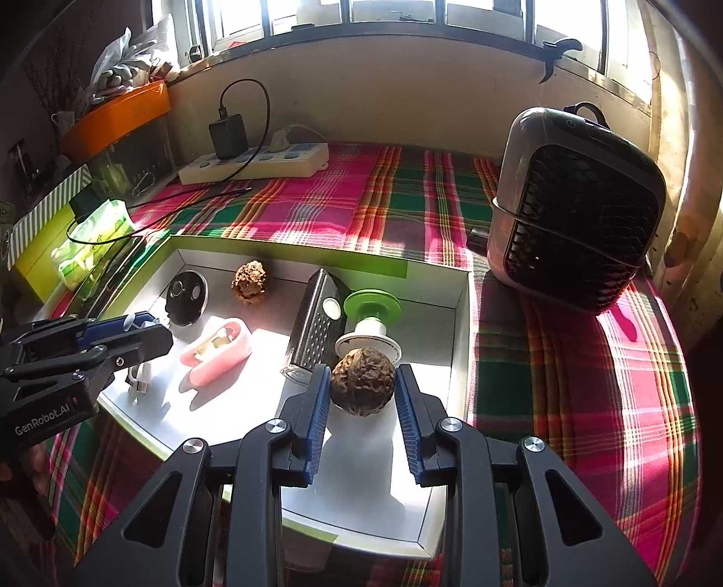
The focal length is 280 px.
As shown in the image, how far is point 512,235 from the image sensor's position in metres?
0.15

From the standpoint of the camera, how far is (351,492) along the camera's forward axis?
0.361 feet

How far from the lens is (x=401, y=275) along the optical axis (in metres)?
0.17

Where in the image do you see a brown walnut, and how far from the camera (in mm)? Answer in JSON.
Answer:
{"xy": [364, 379], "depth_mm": 109}

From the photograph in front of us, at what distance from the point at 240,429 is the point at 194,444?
74mm

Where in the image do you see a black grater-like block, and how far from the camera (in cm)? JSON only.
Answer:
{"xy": [316, 325], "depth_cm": 14.5}

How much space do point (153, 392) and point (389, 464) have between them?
156 mm

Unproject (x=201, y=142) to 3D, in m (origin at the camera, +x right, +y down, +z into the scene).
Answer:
(-0.330, -0.335, 0.438)

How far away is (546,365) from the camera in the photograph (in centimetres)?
14.6

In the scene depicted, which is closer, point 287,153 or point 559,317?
point 559,317

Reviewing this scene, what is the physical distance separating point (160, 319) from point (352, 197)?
8.81 inches

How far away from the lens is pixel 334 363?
14.2 centimetres

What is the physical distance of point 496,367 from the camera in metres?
0.15

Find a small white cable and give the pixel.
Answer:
[138,377]

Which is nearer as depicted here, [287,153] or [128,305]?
[128,305]

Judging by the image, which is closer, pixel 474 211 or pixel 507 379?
pixel 507 379

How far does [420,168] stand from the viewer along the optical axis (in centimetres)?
33.7

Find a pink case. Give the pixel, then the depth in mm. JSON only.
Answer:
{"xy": [217, 346], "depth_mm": 151}

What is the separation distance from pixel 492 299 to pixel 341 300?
10.8cm

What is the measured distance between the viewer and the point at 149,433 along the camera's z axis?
0.407 ft

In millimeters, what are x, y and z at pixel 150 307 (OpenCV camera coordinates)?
(-179, 4, 190)
